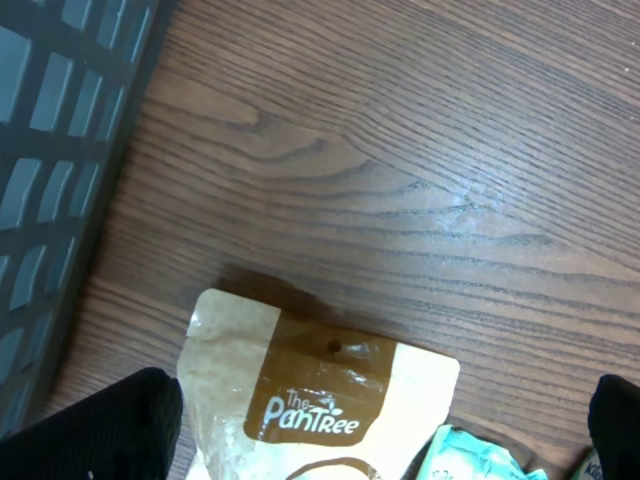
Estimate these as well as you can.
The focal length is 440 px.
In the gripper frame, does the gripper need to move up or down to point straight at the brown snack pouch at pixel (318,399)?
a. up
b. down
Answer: b
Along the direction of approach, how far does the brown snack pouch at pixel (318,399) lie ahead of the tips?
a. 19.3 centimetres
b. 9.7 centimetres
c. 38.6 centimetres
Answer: b
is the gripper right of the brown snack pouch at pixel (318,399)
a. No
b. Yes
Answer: b
